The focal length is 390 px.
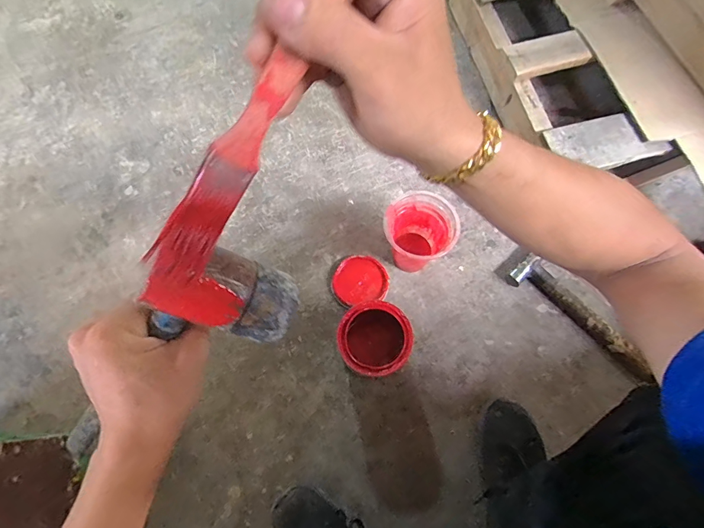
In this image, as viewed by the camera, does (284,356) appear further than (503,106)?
No

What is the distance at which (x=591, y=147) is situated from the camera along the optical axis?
65.8 centimetres

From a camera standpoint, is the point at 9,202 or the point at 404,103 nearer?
the point at 404,103

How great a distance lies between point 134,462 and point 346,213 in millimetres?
572

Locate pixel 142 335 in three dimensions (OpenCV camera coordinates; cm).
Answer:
(-12.4, 4.2, 22.9)

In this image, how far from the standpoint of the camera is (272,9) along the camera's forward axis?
15.1 cm

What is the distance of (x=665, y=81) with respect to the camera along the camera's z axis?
681 mm

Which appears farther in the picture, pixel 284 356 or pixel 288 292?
pixel 284 356

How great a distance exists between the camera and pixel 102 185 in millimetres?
769

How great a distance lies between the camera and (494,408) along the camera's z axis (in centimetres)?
59.4

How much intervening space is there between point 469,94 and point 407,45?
802mm

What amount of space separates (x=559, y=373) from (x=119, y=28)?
117.7 cm

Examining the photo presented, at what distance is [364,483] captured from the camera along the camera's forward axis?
0.598 m

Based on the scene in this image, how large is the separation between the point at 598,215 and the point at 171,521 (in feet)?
2.248

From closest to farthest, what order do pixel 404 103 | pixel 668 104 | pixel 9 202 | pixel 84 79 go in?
1. pixel 404 103
2. pixel 668 104
3. pixel 9 202
4. pixel 84 79

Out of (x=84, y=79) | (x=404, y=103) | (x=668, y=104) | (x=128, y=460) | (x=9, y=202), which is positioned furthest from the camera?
(x=84, y=79)

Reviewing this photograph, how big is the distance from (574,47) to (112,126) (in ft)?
3.037

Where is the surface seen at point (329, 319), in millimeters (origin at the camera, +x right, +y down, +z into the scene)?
(-39, 97, 674)

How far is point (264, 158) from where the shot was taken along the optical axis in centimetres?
79.1

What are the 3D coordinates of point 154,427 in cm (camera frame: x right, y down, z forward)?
(-11.9, 9.8, 23.2)

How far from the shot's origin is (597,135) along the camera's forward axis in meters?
0.666

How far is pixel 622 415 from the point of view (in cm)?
30.2

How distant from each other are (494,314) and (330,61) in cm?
60.5
